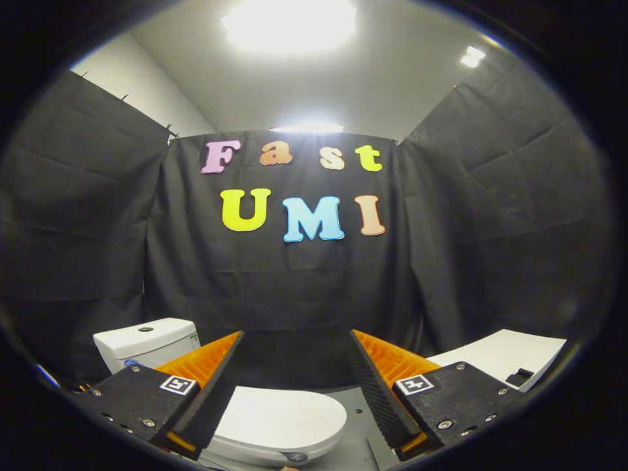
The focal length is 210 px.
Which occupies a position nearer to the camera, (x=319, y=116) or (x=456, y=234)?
(x=456, y=234)

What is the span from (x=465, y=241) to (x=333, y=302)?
0.839 meters

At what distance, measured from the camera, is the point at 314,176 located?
1.443 m

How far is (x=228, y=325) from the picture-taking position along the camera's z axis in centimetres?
106.6

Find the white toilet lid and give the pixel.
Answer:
[279,416]

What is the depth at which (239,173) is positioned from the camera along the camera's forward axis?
1.369 metres

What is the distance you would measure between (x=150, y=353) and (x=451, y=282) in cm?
135.0

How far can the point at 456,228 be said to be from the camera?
1015mm

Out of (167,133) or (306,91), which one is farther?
(306,91)

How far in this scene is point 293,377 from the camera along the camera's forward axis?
1.022m

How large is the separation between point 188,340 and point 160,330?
0.302 feet

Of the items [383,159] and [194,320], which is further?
[383,159]

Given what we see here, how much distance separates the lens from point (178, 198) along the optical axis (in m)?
1.223

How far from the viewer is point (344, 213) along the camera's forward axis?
1367 mm

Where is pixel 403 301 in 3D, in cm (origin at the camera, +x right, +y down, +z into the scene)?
(55.8, 45.6, 118.3)

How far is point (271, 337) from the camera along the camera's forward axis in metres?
1.075

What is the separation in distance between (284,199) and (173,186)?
80.1 cm

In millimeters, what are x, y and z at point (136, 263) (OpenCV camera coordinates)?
(-1114, 191, 1000)
